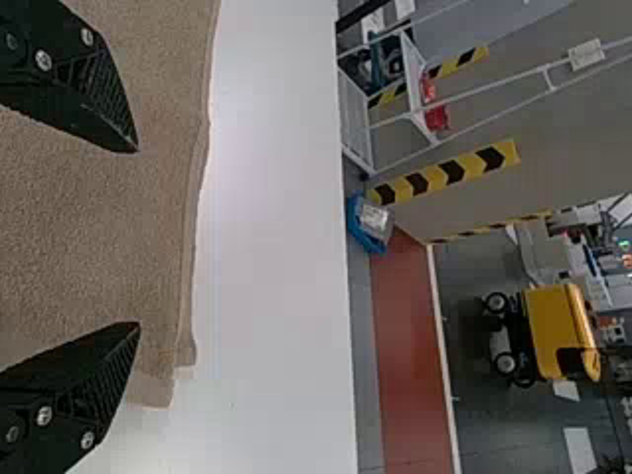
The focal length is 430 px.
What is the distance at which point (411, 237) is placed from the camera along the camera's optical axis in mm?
2937

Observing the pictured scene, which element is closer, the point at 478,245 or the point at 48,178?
the point at 48,178

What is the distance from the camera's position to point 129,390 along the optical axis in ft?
0.749

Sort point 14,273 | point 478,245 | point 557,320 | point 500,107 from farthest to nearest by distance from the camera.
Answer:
point 478,245 > point 557,320 > point 500,107 > point 14,273

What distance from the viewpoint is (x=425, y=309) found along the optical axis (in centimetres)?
281.6

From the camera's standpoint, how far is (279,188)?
40.8 centimetres

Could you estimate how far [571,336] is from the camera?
11.162 feet

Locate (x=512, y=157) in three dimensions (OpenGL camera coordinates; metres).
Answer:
(0.928, 0.379, -2.059)

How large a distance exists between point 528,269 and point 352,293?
501.7 cm

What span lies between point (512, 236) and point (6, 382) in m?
6.439

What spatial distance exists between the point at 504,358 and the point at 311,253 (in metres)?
3.724

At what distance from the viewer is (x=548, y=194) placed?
2389 millimetres

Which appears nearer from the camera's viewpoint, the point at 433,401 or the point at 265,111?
the point at 265,111

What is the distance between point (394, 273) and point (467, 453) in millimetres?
1289

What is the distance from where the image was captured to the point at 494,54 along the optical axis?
2.267 m

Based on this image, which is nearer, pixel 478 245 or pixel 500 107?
pixel 500 107

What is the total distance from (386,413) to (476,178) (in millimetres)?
1263

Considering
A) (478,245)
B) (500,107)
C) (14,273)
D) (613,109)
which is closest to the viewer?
(14,273)

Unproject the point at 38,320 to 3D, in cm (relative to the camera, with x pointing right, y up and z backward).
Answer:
(-13.6, -4.1, -20.4)

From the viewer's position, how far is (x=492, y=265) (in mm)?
4625

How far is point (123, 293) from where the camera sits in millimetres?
244

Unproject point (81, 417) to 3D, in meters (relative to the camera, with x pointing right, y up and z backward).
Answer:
(-0.076, -0.059, -0.136)

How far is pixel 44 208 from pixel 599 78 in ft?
7.388
